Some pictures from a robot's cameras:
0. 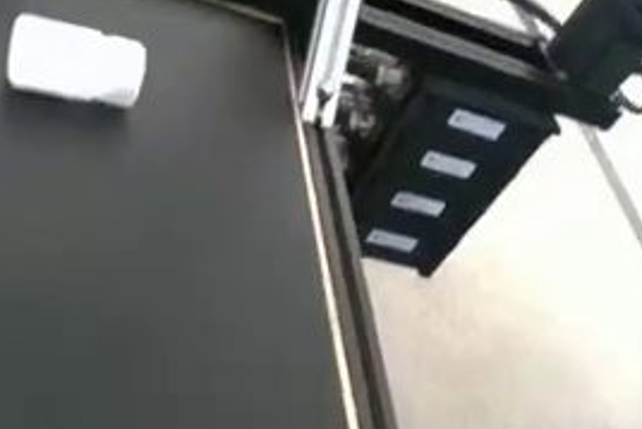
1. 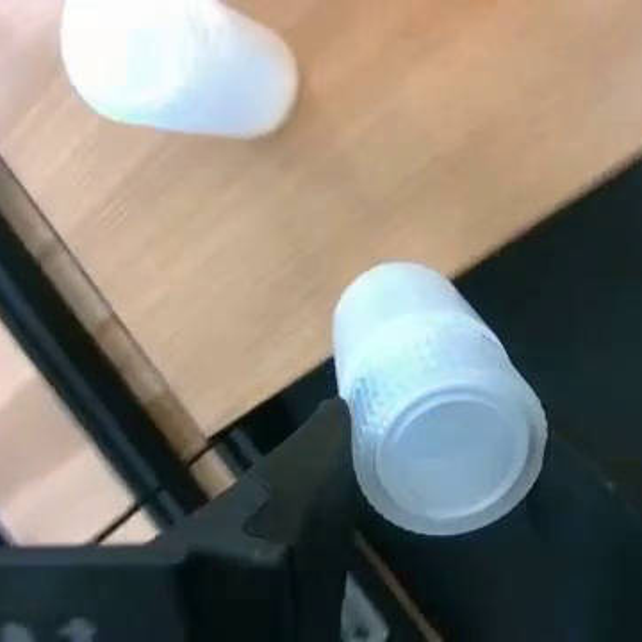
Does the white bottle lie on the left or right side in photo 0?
Left
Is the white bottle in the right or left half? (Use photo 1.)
Right
